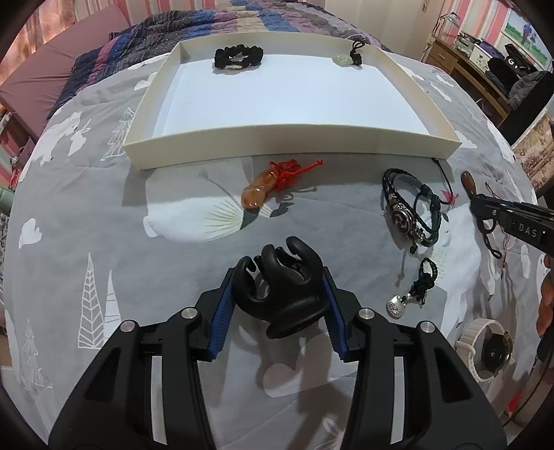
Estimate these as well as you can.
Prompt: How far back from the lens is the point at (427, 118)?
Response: 201 millimetres

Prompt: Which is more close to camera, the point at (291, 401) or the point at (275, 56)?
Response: the point at (291, 401)

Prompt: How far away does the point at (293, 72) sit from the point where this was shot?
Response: 224 millimetres

